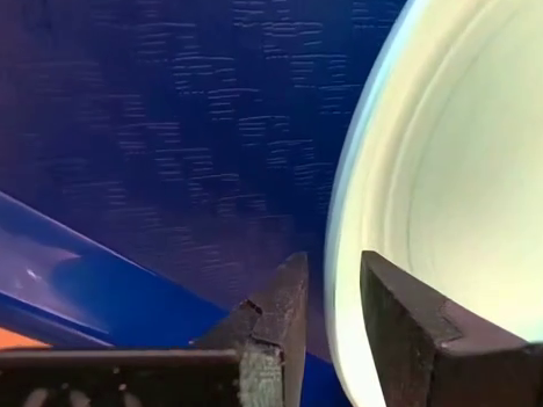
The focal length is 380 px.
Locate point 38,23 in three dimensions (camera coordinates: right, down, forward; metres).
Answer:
(-0.053, -0.041, 0.090)

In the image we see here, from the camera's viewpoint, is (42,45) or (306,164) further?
(306,164)

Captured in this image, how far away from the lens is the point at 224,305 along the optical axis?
5.34 inches

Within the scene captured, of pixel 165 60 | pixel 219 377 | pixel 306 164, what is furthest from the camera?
pixel 306 164

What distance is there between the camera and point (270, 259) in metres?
0.13

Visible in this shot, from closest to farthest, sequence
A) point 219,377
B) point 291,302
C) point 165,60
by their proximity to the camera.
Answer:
point 219,377
point 291,302
point 165,60

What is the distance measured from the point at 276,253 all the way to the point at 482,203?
0.08 metres

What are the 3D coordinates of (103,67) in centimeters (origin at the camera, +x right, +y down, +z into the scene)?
(-4.2, -3.4, 9.7)

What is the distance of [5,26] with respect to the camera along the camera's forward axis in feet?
0.29

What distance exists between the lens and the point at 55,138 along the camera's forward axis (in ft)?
0.33

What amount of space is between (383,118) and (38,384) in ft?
0.33

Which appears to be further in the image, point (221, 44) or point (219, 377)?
point (221, 44)

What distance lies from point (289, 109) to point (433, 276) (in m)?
0.09

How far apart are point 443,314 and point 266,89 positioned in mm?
75

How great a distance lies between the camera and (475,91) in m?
0.11

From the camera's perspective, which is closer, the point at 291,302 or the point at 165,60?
the point at 291,302

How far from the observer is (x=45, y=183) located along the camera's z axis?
105 mm

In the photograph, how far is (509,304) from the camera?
0.16 m

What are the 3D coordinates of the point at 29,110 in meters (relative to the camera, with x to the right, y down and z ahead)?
(-0.060, -0.023, 0.097)

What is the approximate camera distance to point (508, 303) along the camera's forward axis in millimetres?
158

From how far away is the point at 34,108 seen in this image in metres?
0.10

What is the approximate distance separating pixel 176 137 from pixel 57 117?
29mm
